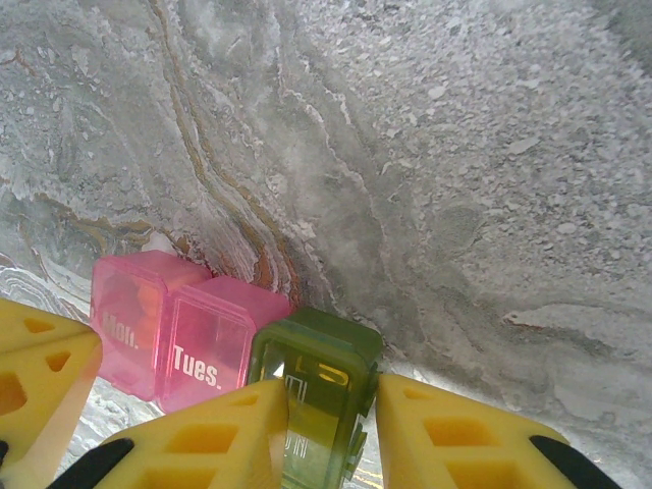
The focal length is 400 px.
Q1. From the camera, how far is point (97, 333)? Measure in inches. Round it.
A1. Around 5 in

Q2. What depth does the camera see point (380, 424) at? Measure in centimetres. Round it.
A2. Around 9 cm

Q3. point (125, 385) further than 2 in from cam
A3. Yes

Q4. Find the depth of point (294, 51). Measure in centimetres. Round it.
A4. Around 11 cm

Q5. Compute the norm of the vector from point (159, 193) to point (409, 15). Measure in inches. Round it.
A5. Around 4 in

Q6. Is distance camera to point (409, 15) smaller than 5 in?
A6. Yes

